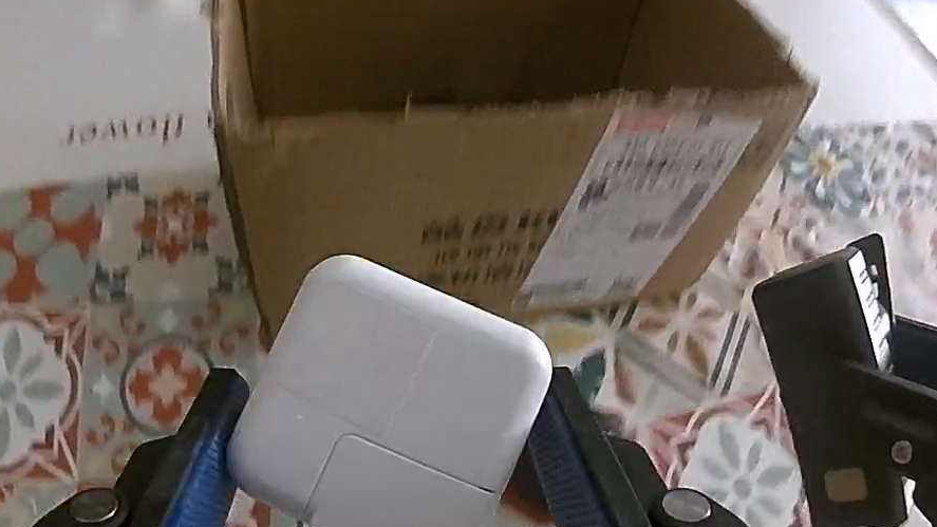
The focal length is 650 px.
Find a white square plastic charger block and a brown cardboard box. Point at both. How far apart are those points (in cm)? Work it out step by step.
White square plastic charger block: at (386, 418), depth ≈ 9.8 cm
Brown cardboard box: at (498, 156), depth ≈ 21.8 cm
Difference in the image plane ≈ 6.4 cm
Depth difference = 21.8 − 9.8 = 12.0 cm
Straight-line distance = √(difference in the image plane² + depth difference²) = √(6.4² + 12.0²) = 13.6 cm
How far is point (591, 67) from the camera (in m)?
0.38
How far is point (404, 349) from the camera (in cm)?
10.1
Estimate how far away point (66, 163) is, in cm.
39.4
